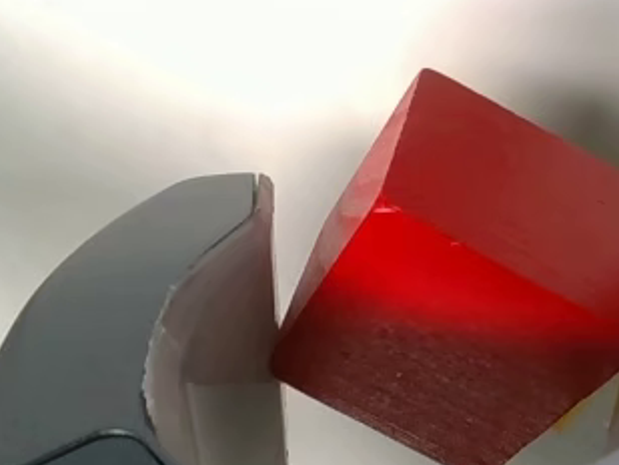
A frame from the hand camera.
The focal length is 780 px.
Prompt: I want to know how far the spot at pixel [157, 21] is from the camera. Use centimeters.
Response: ~22.7 centimeters.

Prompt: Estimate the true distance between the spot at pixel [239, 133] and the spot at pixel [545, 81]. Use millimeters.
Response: ~89 millimeters.

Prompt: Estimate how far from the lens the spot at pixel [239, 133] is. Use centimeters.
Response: ~23.9 centimeters.

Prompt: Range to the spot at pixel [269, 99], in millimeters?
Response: ~231 millimeters.

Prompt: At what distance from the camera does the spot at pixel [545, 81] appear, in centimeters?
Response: ~21.0 centimeters.

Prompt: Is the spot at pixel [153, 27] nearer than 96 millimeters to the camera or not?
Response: No.

